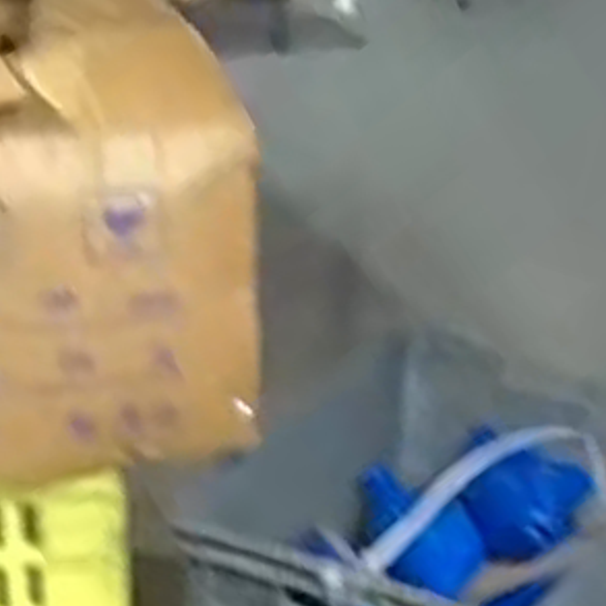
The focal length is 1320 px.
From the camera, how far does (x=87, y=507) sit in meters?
1.094

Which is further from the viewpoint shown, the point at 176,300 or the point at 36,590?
the point at 36,590

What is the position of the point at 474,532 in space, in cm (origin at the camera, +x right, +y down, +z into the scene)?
(15.7, 20.9, 119.1)

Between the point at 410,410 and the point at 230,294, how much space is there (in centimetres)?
48.7

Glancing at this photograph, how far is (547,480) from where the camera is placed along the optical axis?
4.013 ft

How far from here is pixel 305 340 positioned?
245.5 centimetres

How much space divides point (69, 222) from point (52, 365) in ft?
0.360

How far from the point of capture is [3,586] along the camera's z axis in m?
1.104

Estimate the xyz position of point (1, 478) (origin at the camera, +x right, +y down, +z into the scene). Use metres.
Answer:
(-0.228, 0.133, 0.994)

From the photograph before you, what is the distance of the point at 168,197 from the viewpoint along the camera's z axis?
3.083ft

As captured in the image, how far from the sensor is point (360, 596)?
99.8 cm

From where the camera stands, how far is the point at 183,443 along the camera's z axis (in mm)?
1028

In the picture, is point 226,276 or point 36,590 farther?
point 36,590

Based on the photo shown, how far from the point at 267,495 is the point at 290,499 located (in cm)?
2.5

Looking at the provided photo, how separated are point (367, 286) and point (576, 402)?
0.930 metres

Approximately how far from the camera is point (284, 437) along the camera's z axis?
1.411m

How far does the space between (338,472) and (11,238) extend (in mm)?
593

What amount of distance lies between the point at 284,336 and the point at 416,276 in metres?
0.456

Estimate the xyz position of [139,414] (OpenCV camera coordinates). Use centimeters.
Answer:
(-12.4, 8.5, 100.4)

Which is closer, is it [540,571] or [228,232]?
[228,232]

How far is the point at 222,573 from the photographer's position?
42.02 inches
